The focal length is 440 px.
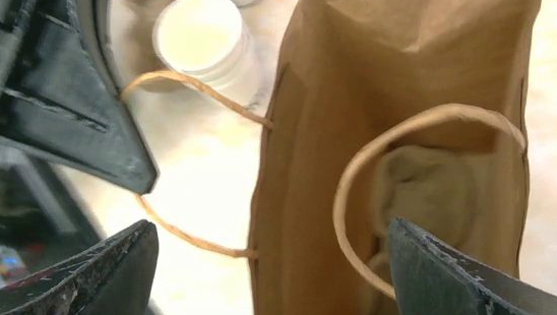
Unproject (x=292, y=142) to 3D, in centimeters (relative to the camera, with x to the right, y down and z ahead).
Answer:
(0.8, -0.9, 26.4)

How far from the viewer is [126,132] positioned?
213 mm

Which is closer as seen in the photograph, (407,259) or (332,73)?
(407,259)

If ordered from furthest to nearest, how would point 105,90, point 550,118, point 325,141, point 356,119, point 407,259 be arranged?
point 550,118 > point 356,119 > point 325,141 > point 105,90 > point 407,259

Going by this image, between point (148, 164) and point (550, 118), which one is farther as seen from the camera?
point (550, 118)

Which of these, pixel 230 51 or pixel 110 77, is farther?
pixel 230 51

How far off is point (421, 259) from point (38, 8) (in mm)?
190

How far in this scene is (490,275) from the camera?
3.76 inches

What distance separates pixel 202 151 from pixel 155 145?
0.067m

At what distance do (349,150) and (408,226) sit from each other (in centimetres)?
21.6

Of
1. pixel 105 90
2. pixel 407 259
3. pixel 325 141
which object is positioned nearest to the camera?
pixel 407 259

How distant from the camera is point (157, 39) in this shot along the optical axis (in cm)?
45.7

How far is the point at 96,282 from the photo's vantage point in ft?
0.319

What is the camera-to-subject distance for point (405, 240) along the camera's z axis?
0.129m

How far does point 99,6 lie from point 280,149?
0.119 meters

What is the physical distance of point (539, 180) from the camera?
1.610ft

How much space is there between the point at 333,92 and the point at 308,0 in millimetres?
69

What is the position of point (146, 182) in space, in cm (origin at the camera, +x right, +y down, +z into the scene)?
(-6.5, 1.2, 21.8)

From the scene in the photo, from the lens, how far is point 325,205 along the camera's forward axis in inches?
12.48

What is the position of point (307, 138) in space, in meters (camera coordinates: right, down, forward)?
(0.019, -0.012, 0.282)

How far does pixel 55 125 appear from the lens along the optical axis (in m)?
0.210

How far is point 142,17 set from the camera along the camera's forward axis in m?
0.565

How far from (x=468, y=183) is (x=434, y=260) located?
1.319 feet
